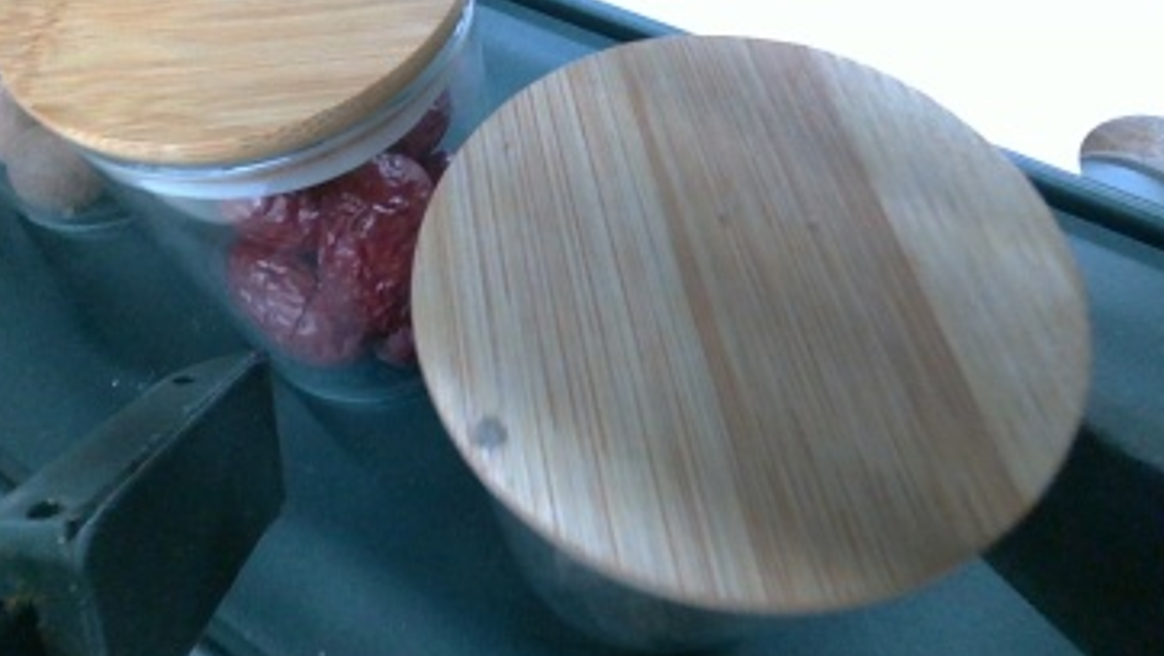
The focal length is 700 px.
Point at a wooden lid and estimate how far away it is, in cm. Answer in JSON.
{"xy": [750, 291], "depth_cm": 7.2}
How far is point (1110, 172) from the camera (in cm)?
19.9
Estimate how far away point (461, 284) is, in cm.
7.3
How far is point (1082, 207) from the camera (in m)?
0.174
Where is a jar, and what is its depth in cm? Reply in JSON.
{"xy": [252, 75], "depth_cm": 8.6}
